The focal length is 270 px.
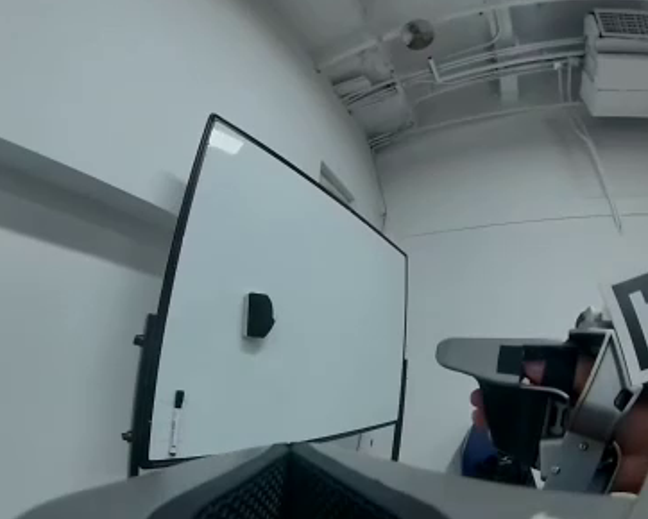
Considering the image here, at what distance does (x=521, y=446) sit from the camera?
0.479ft

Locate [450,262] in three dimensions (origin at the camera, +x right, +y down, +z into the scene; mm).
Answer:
(944, -1, 1974)

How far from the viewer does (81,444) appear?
0.452m

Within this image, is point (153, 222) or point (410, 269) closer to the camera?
point (153, 222)

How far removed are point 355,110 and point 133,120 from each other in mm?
2022

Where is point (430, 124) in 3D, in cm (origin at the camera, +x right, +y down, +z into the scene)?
(99.9, -128.8, 245.1)

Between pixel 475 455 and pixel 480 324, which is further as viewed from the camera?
pixel 480 324

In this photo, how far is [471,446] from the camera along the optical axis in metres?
1.229

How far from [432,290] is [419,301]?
0.122 m

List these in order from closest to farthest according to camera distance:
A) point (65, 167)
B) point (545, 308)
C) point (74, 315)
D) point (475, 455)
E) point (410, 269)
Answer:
point (65, 167) < point (74, 315) < point (475, 455) < point (545, 308) < point (410, 269)

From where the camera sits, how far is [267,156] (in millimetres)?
825

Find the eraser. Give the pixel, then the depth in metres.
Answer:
[258,317], 0.637 metres

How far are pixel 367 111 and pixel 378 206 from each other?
83.2 centimetres

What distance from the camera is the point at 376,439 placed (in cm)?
158.4

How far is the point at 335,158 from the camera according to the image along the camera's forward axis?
1.836m

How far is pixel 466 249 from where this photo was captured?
76.82 inches

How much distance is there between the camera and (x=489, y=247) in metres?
1.875

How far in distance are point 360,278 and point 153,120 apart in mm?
907
